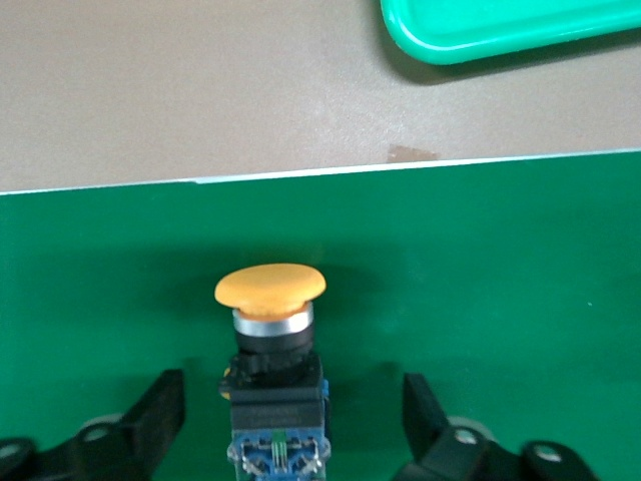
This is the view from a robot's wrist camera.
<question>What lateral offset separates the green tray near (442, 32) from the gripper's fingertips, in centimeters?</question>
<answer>Looks like 7.6 cm to the right.</answer>
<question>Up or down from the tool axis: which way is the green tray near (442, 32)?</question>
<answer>Move up.</answer>
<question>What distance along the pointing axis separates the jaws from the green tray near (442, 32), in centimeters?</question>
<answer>6.3 cm or so.</answer>
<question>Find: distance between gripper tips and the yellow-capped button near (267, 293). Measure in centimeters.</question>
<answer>Estimated at 5.3 cm.</answer>
